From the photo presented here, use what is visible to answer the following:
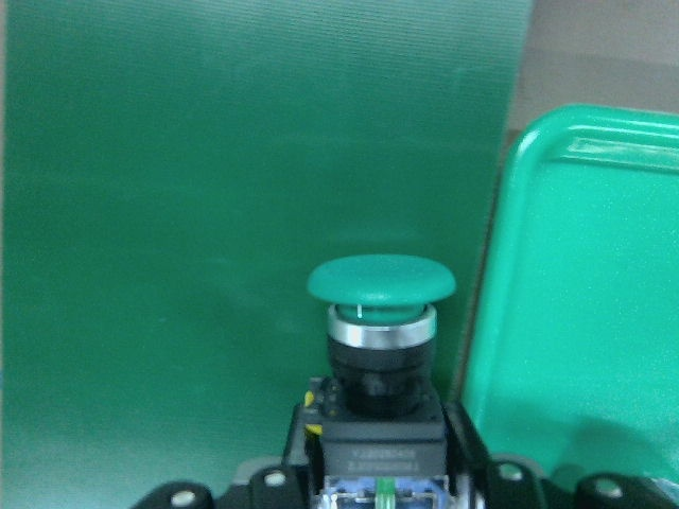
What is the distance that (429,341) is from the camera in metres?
0.133

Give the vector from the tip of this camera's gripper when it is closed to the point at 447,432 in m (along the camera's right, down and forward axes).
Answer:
(0.017, -0.009, -0.026)

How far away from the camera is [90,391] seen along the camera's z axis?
0.163 m

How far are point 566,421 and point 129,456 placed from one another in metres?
0.201

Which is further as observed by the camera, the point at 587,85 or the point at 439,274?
the point at 587,85

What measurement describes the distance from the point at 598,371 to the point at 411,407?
154 millimetres

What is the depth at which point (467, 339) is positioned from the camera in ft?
0.719

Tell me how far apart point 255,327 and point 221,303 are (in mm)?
13

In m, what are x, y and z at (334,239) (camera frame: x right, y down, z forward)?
(-0.002, -0.005, 0.157)

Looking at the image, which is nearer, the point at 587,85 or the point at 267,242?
the point at 267,242

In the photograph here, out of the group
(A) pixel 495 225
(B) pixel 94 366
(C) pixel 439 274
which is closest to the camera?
(C) pixel 439 274

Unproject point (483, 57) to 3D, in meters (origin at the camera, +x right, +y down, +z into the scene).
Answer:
(0.042, -0.059, 0.147)

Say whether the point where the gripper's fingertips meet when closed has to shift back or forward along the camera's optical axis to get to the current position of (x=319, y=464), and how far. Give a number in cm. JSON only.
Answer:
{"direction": "back", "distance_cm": 3.8}

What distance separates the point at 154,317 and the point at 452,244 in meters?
0.099

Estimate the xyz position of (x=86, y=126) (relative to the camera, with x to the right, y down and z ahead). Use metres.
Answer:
(-0.076, -0.038, 0.146)

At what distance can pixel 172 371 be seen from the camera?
0.535ft

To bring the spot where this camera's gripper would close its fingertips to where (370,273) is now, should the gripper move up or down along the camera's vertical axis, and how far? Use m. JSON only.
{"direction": "up", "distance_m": 0.052}

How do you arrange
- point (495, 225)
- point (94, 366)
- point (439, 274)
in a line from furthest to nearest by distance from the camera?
point (495, 225), point (94, 366), point (439, 274)

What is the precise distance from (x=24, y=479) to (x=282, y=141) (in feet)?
0.473

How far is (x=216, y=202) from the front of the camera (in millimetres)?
153

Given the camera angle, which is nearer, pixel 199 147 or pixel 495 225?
pixel 199 147

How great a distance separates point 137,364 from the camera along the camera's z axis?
16.2 centimetres

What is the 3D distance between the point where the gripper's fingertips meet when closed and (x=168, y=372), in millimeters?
72

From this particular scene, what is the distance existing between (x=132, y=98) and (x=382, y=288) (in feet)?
0.304

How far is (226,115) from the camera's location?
148 millimetres

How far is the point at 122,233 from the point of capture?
0.153m

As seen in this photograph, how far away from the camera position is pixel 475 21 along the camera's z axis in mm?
145
